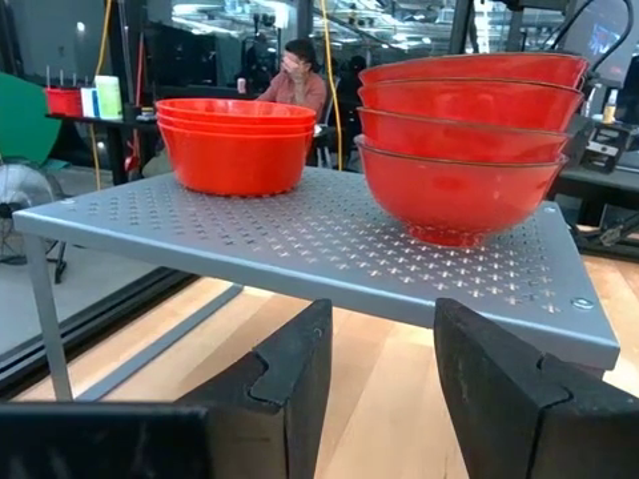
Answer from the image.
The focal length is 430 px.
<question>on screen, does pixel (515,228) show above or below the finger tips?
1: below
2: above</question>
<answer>2</answer>
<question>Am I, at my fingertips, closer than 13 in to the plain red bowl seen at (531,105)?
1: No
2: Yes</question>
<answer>2</answer>
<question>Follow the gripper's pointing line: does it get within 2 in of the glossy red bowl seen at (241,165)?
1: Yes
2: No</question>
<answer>2</answer>
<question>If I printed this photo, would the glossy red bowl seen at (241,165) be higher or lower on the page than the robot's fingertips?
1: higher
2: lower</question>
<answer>1</answer>
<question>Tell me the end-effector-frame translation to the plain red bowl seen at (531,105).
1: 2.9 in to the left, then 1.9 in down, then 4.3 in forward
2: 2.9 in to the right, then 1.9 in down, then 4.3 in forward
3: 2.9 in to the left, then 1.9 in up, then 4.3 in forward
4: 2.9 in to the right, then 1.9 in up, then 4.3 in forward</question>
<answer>4</answer>
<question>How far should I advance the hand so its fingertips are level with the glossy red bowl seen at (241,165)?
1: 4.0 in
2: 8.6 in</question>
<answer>2</answer>
